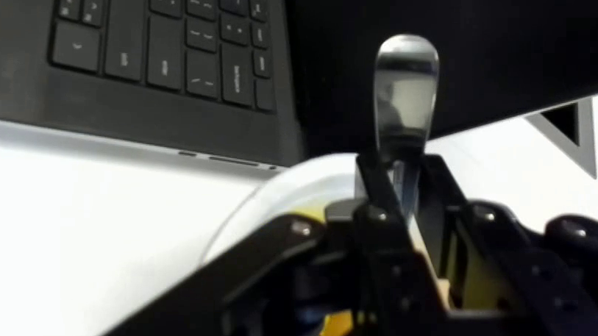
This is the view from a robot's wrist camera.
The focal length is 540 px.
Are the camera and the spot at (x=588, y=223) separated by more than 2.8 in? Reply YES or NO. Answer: YES
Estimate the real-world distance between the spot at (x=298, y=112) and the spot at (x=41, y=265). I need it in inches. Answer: 5.6 in
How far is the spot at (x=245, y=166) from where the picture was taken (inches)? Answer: I'd estimate 10.2 in.
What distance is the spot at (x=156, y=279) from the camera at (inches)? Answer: It's about 8.5 in away.
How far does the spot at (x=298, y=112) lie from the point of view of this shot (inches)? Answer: Close to 11.2 in.
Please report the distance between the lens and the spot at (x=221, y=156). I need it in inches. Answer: About 9.6 in from the camera.
